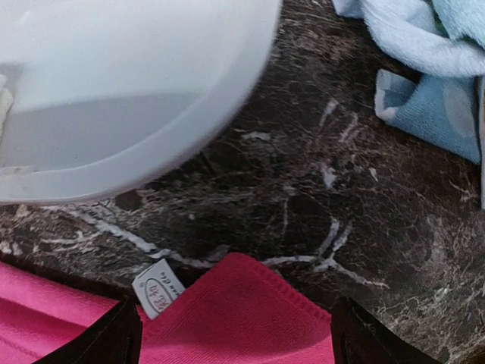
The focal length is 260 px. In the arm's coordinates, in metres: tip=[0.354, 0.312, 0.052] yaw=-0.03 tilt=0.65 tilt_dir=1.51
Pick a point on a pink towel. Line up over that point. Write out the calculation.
Pink towel: pixel (241, 315)
Where the gripper would land: (235, 302)
Offset right in the picture ≈ 0.003 m
Offset up in the picture ≈ -0.007 m
Picture right, in the arm's axes = (cos(yaw), sin(yaw)) = (cos(-0.03), sin(-0.03)) = (1.000, -0.030)
Picture up, in the arm's axes = (-sin(yaw), cos(yaw)) = (0.030, 1.000)
Move = offset right × picture right + offset up × picture up = 0.003 × (1.000, -0.030) + (-0.007) × (0.030, 1.000) = (0.003, -0.007) m
Target = tip + move = (0.354, 0.312) + (0.003, -0.007) = (0.357, 0.305) m
Length of the move = √(0.003² + (-0.007)²) = 0.008 m
Already lined up (within 0.02 m)? 0.008 < 0.02, so yes
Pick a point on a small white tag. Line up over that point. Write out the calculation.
Small white tag: pixel (157, 287)
Where the gripper would land: (235, 302)
Offset right in the picture ≈ -0.040 m
Offset up in the picture ≈ 0.004 m
Picture right, in the arm's axes = (cos(yaw), sin(yaw)) = (cos(-0.03), sin(-0.03)) = (1.000, -0.030)
Picture up, in the arm's axes = (-sin(yaw), cos(yaw)) = (0.030, 1.000)
Move = offset right × picture right + offset up × picture up = -0.040 × (1.000, -0.030) + 0.004 × (0.030, 1.000) = (-0.040, 0.005) m
Target = tip + move = (0.354, 0.312) + (-0.040, 0.005) = (0.314, 0.317) m
Length of the move = √((-0.040)² + 0.005²) = 0.040 m
Already lined up (within 0.02 m)? 0.040 ≥ 0.02, so no
